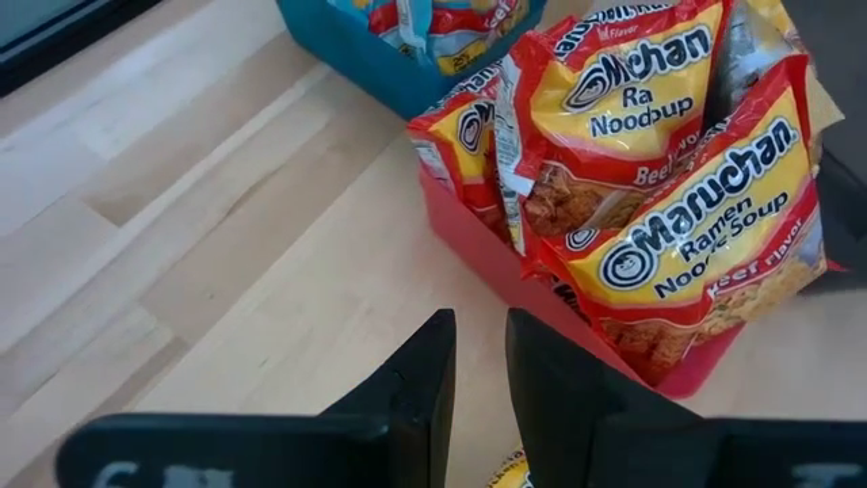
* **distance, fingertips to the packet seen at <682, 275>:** 11.9 cm.
